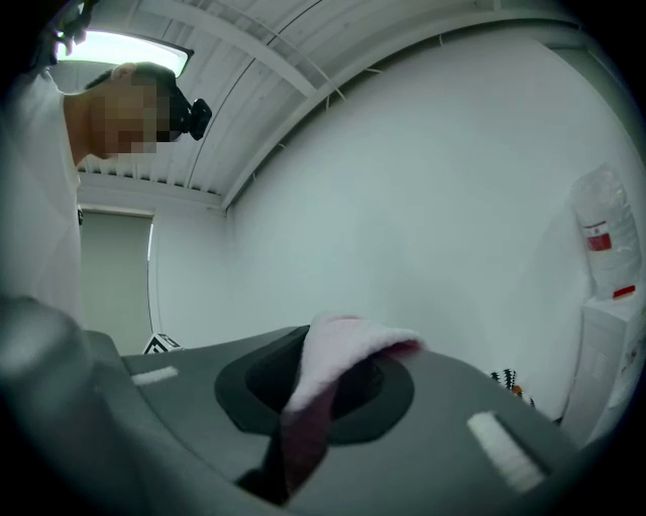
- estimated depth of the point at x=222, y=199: 213.3 cm.
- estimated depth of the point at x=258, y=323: 158.3 cm.
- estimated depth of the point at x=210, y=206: 199.3 cm.
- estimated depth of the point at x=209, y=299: 170.9 cm.
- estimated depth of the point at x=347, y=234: 97.6 cm.
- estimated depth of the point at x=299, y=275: 121.8 cm.
